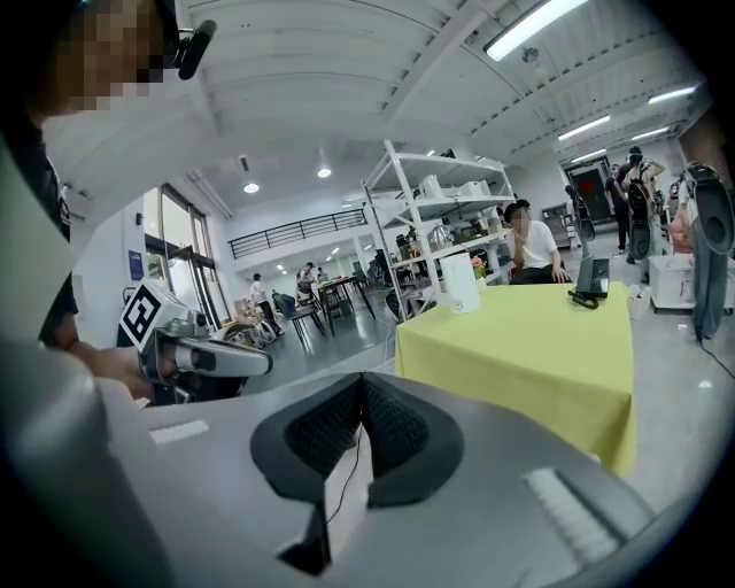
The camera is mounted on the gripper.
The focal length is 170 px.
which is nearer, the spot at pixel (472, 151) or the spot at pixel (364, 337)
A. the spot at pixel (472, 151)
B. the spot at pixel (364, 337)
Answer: B. the spot at pixel (364, 337)
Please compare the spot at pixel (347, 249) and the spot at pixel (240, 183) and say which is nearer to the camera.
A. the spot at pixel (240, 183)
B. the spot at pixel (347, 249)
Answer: A. the spot at pixel (240, 183)
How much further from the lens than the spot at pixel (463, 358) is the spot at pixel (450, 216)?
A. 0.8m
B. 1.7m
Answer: B. 1.7m
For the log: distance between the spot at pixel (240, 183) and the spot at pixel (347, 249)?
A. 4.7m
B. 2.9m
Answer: A. 4.7m
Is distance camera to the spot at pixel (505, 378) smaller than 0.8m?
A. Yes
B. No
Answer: A. Yes
